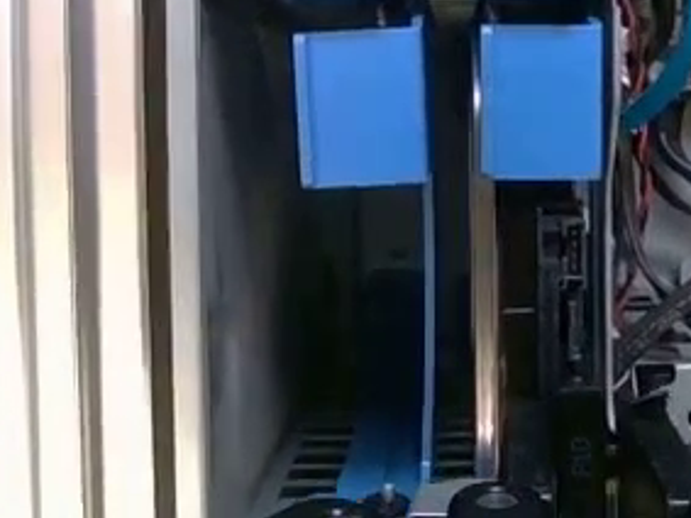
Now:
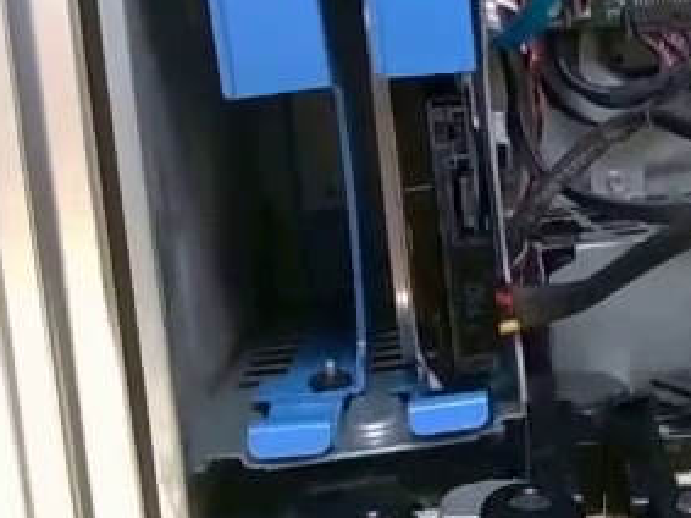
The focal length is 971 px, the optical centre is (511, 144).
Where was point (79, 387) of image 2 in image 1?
[105, 439]
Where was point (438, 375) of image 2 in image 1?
out of view
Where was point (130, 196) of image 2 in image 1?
[182, 298]
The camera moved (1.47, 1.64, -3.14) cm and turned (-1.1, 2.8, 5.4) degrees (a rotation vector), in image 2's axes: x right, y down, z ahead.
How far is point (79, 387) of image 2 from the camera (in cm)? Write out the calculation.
In image 1: (105, 439)
Lens distortion: small
Corrected for the turn = (105, 439) rotated by (1.1, -2.8, -5.4) degrees = (80, 464)
Disparity in y = 464 - 387 = 77 px
Pixels from centre = 464 - 144 = 320 px
Depth = (focal length · move down - pixels from centre · move ahead) / disparity = (971 · 1.64 - 320 · (-3.14)) / 77 = (1592.44 - (-1004.8)) / 77 = 2597.24 / 77 = 33.7 cm
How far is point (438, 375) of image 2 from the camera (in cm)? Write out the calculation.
In image 1: out of view, so can't triangulate
Depth ≈ 20.1 cm
